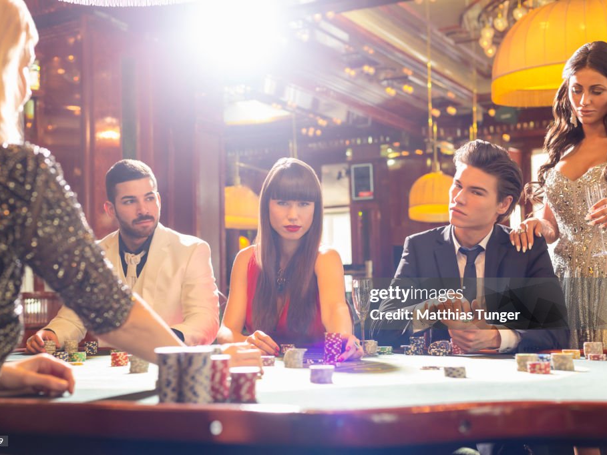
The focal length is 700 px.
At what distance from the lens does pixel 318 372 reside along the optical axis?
1465mm

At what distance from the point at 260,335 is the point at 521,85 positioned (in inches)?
78.2

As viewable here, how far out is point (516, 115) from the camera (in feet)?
33.9

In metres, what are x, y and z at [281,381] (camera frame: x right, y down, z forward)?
(-0.05, 0.33, 1.52)

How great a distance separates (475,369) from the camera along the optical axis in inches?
68.8

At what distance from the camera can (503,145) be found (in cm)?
1040

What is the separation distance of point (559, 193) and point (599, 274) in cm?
37

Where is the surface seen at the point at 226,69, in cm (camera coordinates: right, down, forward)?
(-79, -164, 718)

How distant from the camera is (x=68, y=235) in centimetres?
118

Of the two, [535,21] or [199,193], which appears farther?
[199,193]

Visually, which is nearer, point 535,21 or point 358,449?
point 358,449

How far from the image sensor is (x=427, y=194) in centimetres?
698

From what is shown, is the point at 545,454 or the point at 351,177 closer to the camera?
the point at 545,454

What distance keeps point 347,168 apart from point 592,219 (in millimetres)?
9272

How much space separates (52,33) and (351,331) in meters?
3.71

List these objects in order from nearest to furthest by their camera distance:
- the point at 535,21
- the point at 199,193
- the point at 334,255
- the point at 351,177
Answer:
1. the point at 334,255
2. the point at 535,21
3. the point at 199,193
4. the point at 351,177

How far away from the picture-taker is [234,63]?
7.18 m

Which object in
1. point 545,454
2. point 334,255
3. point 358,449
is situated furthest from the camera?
point 334,255

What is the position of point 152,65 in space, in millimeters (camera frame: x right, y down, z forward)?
(-1198, -1285, 5514)

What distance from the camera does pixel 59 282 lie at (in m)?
1.20

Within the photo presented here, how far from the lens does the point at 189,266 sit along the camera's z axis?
2.98m

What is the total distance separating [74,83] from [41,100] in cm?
31

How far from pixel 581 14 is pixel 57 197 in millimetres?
2706
